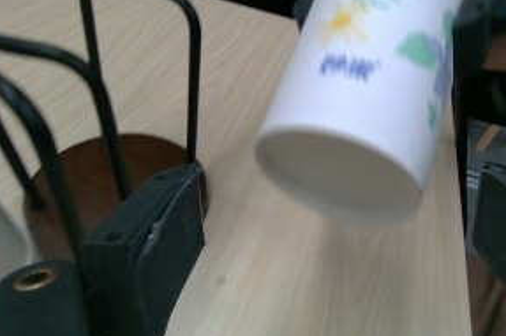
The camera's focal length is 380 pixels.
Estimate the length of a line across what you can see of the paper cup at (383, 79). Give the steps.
Actual size ≈ 4.8 cm
Edges: (291, 56), (445, 96)
Size in the image = √((445 - 291)² + (96 - 56)²) = 159 px
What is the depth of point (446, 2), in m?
0.121
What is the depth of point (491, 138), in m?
1.520
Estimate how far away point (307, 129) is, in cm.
9.9
